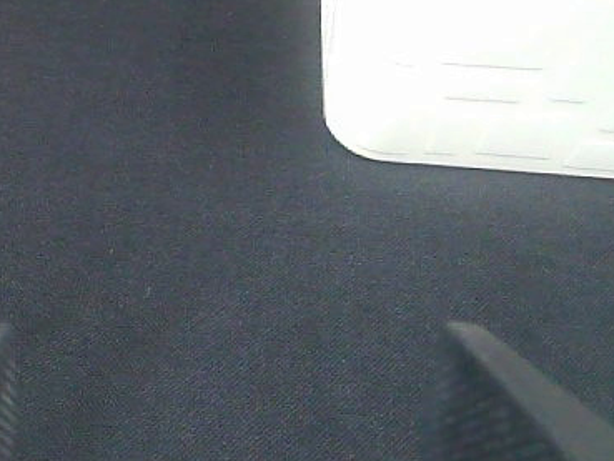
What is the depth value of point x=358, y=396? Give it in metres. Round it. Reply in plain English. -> Looks like 0.39 metres.
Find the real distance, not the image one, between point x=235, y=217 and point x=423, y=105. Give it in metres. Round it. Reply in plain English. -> 0.11 metres
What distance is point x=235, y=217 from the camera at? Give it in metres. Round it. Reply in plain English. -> Depth: 0.43 metres.
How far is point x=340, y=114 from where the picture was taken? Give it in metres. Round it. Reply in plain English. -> 0.45 metres.
